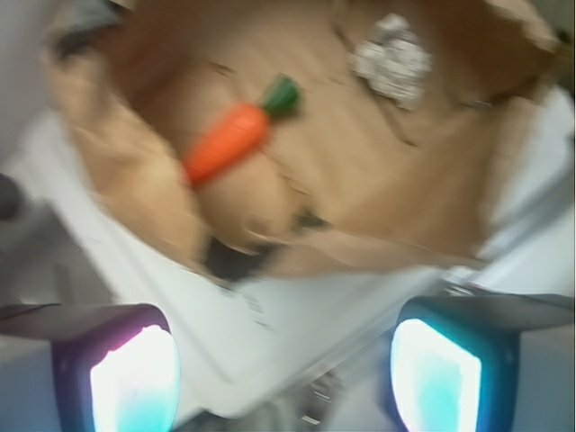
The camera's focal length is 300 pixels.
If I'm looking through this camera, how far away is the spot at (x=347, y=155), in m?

The spot at (x=347, y=155) sits about 0.260 m away.

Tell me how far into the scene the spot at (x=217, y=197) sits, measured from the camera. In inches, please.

Estimated at 10.2 in.

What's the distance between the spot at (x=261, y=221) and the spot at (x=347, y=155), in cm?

Straight line: 9.5 cm.

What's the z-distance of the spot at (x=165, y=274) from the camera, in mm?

About 258 mm from the camera.

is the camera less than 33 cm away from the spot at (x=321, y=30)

Yes

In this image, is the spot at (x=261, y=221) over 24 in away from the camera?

No

